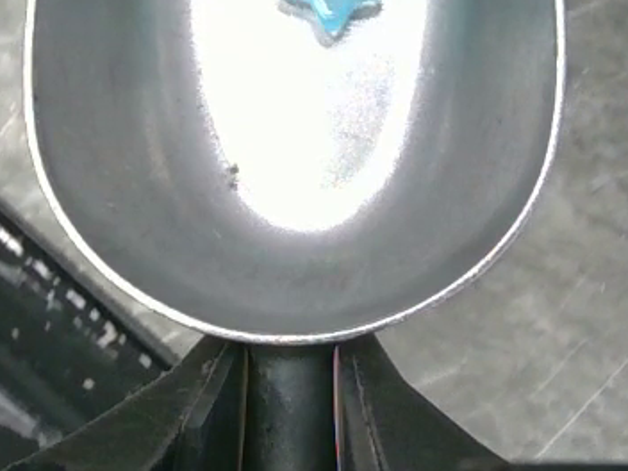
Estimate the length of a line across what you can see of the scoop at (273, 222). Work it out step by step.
Actual size ≈ 7.1 cm
Endpoints: (61, 222), (521, 222)
Apparent size = 521 - 61 = 460 px
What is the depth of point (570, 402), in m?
0.367
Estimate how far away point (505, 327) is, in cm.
36.1
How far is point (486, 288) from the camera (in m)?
0.358
